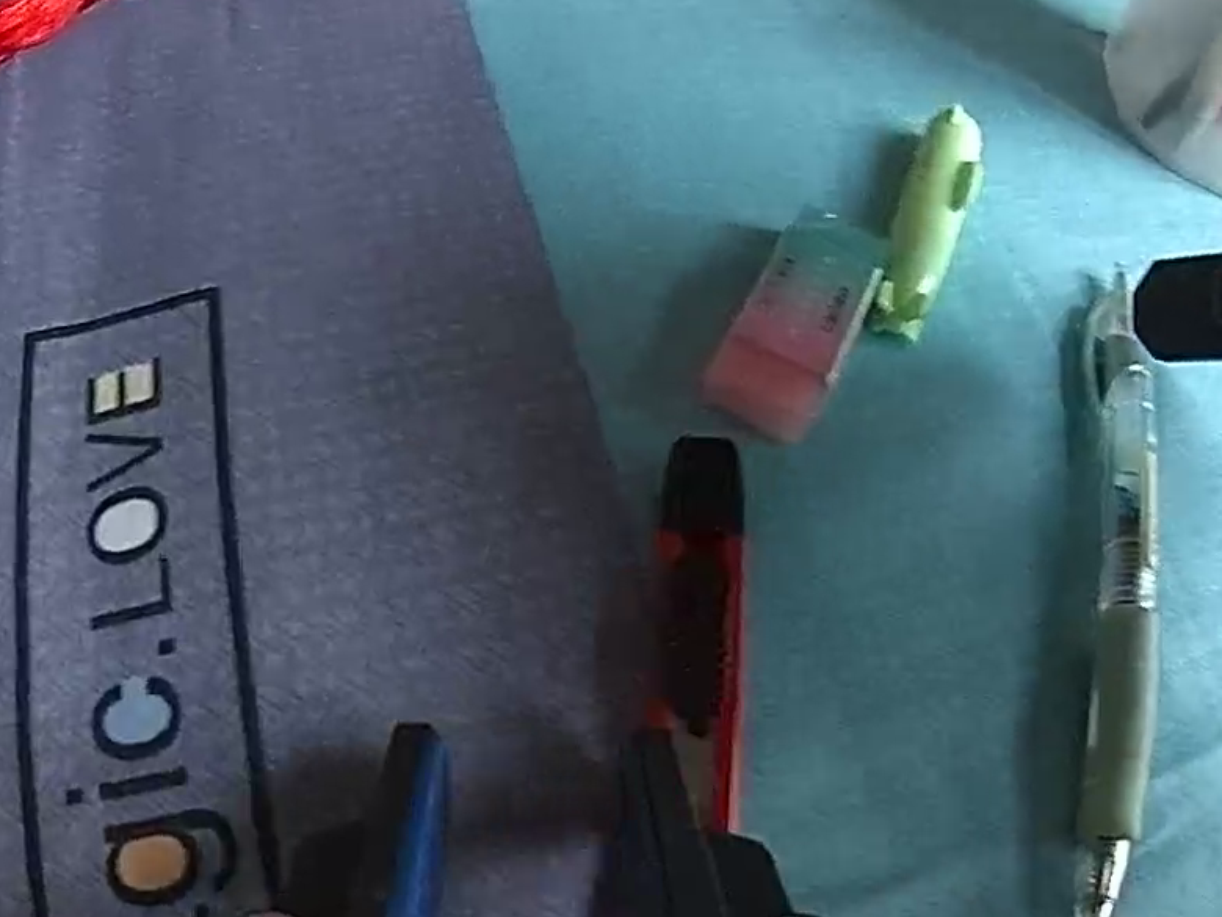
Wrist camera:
If you covered the right half of this photo with your hand, would most of the pink-green eraser still be visible?
Answer: no
Which half of the photo, right or left, would you crop off to keep the pink-green eraser?
Answer: left
